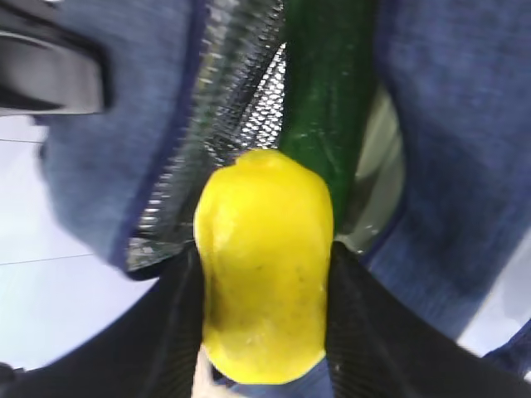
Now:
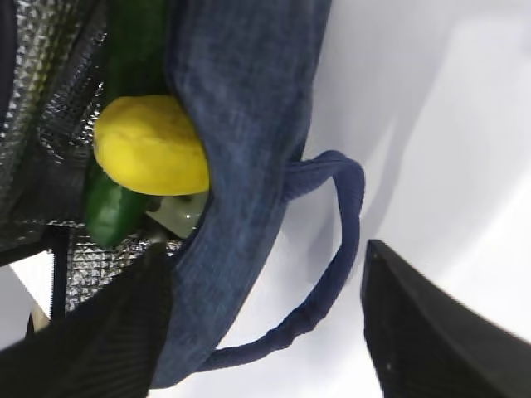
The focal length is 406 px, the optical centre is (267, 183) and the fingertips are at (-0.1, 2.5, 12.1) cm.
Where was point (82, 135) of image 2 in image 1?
[240, 138]
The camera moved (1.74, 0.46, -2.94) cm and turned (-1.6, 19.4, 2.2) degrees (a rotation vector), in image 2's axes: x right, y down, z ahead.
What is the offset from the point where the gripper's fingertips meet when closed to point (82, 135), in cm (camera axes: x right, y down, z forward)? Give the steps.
Same point in image 1: (240, 138)
Lens distortion: small
Without the rotation = (240, 138) rotated by (1.6, -19.4, -2.2) degrees = (90, 126)
Parallax in y = 126 − 135 = -9 px, too small to triangulate
Depth by eye ≈ 31.2 cm
Right of the camera = (x − centre x) × depth ÷ focal length = (82 − 267) × 31.2 ÷ 406 = -14.2 cm
Down from the camera = (y − centre y) × depth ÷ focal length = (135 − 183) × 31.2 ÷ 406 = -3.7 cm
Offset = (right, down, depth) − fingertips = (-14.2, -3.7, 31.2) − (-0.1, 2.5, 12.1) = (-14.1, -6.2, 19.1) cm
Would closing now pinch that exact spot? no
